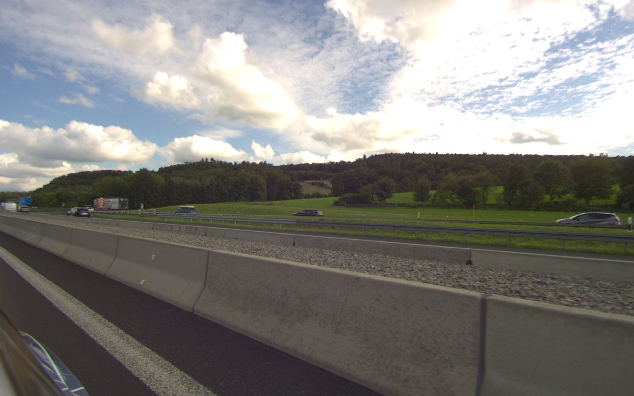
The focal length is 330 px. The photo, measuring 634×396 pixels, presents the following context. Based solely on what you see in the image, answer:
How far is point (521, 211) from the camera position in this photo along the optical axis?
6143 cm

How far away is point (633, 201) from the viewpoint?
210ft

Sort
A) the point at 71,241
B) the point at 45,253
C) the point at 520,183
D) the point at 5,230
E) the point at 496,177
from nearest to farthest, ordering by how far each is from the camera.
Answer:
the point at 71,241 → the point at 45,253 → the point at 5,230 → the point at 520,183 → the point at 496,177

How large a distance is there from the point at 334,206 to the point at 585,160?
5583 cm

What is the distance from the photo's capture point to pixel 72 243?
29.3 ft

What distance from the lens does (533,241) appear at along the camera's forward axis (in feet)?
57.0

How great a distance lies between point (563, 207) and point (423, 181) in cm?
2698

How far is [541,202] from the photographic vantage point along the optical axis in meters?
66.3

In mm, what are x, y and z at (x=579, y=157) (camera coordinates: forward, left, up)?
(73581, -59715, 8613)

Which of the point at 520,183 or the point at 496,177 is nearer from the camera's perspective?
the point at 520,183

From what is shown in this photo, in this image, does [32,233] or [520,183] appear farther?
[520,183]

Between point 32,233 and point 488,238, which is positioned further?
point 488,238

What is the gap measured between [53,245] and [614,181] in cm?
9132

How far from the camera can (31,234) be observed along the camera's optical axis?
41.8ft

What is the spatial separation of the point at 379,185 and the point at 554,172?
36.1 m

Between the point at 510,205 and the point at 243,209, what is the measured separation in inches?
2314

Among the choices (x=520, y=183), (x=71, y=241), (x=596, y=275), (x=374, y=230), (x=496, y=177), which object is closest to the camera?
(x=596, y=275)

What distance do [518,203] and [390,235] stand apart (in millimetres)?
60068

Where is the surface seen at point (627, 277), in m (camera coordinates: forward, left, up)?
(3.61, -3.46, -0.86)

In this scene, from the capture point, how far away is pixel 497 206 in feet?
245

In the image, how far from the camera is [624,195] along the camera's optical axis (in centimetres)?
7325

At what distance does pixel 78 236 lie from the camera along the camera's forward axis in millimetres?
8573

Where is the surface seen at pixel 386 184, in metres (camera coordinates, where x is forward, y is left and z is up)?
(77.03, -17.33, 2.71)
